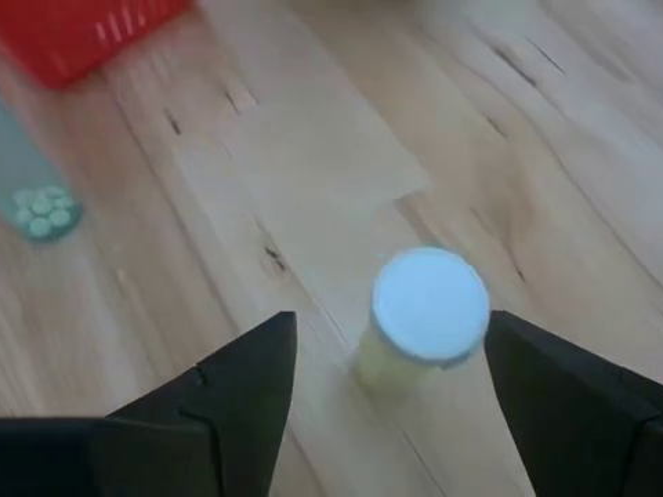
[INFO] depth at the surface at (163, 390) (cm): 7
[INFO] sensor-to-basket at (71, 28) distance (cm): 18
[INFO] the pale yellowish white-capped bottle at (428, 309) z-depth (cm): 9
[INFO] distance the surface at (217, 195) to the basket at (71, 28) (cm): 9
